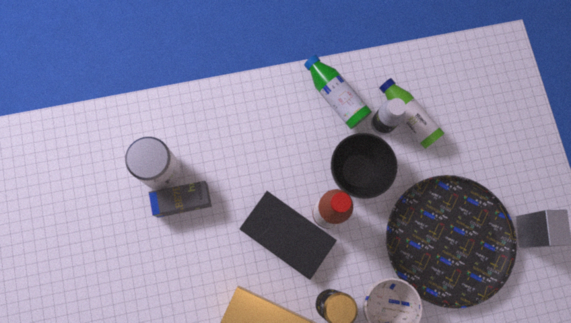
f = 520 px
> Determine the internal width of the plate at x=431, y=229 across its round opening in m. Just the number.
0.230
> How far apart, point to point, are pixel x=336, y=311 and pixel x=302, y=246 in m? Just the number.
0.150
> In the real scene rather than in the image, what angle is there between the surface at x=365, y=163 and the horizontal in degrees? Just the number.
0
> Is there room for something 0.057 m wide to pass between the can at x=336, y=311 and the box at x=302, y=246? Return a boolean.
false
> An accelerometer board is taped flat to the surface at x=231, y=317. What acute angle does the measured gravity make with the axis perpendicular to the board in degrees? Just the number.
0
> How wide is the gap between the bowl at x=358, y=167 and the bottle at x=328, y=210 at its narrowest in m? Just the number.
0.012
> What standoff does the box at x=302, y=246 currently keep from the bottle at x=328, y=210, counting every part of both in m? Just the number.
0.006
